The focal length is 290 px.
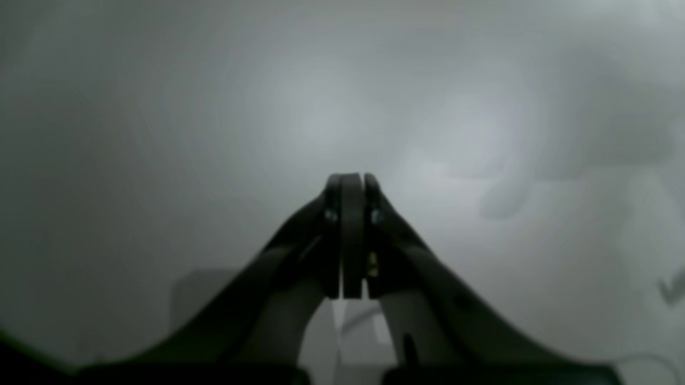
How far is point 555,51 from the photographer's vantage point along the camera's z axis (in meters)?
0.161

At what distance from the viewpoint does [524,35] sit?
0.164 meters

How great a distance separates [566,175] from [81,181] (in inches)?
11.69

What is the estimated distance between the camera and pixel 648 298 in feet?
0.485

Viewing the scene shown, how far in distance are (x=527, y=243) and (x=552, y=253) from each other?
1.3 centimetres

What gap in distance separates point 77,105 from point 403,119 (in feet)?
0.719

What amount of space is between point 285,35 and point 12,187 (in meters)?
0.218

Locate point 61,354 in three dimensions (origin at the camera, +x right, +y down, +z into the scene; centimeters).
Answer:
(-18.4, 10.3, 18.3)

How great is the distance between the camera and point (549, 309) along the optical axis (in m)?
0.151

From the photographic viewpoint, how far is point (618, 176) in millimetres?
153

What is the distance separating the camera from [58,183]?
193 mm

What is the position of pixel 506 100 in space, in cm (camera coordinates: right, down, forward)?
(8.8, -5.3, 16.2)

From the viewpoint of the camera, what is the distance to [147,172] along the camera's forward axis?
7.26 inches

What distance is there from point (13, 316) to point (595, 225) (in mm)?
364

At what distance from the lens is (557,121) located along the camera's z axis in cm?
15.8

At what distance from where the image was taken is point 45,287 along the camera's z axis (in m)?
0.188

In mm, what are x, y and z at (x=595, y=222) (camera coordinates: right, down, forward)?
(131, 14, 152)

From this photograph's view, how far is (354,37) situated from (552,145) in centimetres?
12.8
